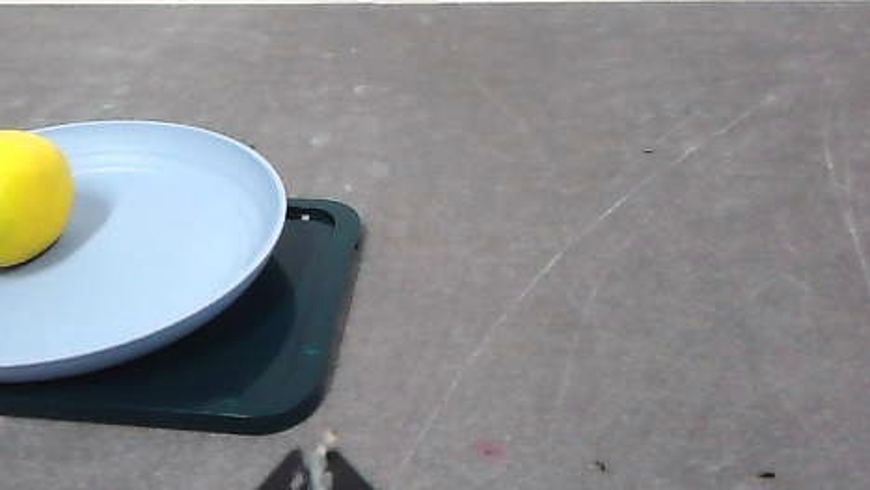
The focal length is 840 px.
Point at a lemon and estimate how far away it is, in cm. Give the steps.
Pixel: (2, 189)
Endpoints: (0, 131), (0, 265)
Size in pixels = 265 − 131 = 134 px
Actual size ≈ 6.2 cm
Depth = focal length × actual size / size in pixels = 840 × 6.2 / 134 = 38.9 cm
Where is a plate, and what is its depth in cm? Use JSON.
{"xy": [179, 207], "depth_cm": 41.8}
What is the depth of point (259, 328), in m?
0.35
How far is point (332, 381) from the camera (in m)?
0.33
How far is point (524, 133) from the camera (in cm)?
49.8
